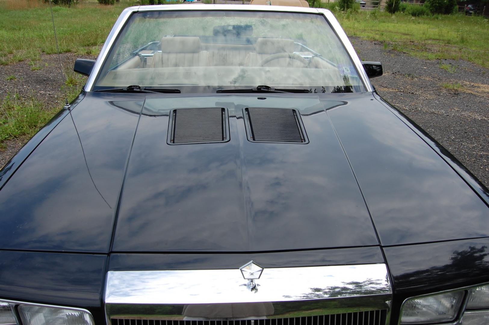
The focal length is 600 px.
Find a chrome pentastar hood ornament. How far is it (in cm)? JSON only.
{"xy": [251, 275], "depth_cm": 151.7}
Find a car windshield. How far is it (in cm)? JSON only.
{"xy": [228, 53], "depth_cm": 285.3}
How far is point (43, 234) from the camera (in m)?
1.646
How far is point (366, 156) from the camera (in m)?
2.025
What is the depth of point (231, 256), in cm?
156.6
